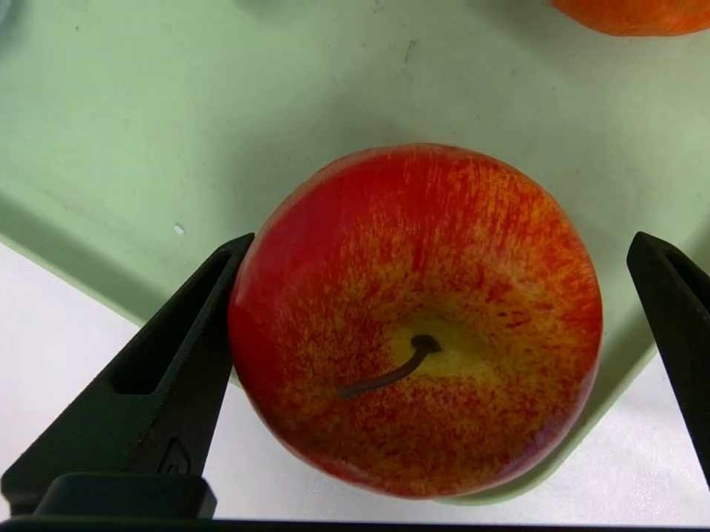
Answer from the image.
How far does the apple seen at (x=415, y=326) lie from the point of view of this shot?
3.4 inches
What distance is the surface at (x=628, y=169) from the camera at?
5.2 inches
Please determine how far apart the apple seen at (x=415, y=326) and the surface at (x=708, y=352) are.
2.1 inches
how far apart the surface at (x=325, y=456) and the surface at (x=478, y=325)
1.6 inches
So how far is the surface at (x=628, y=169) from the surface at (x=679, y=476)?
4.2 inches
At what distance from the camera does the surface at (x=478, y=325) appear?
3.1 inches
